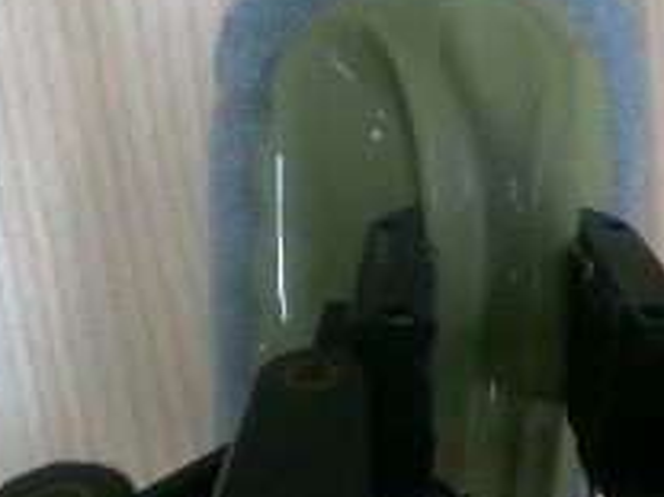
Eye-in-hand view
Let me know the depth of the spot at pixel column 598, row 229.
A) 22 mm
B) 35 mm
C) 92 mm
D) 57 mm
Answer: C
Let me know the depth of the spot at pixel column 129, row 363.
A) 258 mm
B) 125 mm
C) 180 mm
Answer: C
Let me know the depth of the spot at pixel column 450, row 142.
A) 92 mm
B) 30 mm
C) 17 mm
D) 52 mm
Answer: A
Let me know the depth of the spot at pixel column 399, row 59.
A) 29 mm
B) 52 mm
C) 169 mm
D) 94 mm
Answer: D
